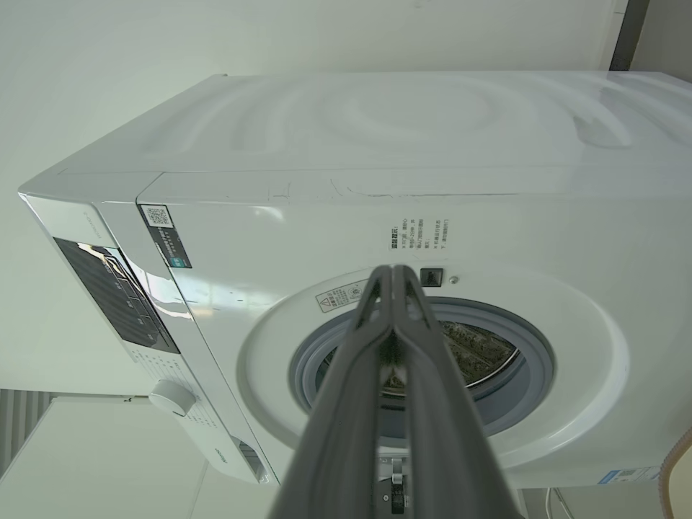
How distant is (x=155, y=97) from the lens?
2.921 ft

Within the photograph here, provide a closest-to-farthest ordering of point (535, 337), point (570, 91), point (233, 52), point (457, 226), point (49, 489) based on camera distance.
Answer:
point (457, 226), point (535, 337), point (570, 91), point (233, 52), point (49, 489)

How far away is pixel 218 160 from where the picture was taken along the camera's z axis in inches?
13.93

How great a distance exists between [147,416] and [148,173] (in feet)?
5.37

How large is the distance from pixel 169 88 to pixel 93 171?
63.9 cm

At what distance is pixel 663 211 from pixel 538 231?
0.338 ft

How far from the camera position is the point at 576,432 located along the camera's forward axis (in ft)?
1.60

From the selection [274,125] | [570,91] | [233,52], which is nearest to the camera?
[274,125]

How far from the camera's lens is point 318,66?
805mm

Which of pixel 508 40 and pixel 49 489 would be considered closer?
pixel 508 40

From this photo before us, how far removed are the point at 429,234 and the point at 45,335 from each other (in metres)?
1.77

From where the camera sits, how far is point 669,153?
1.021 ft

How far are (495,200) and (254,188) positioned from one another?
194mm

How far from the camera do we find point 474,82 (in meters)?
0.60

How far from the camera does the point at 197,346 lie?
42.2cm

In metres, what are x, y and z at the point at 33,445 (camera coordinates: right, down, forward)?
(-1.308, 0.782, 1.575)

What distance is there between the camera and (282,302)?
357mm

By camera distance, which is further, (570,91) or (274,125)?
(570,91)

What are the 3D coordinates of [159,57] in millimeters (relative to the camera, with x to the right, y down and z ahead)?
(-419, -457, 834)

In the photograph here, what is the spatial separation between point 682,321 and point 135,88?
1.12m

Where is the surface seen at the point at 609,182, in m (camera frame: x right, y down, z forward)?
(0.216, -0.064, 0.267)

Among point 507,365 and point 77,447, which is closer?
point 507,365

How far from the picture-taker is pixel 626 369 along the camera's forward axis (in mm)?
384
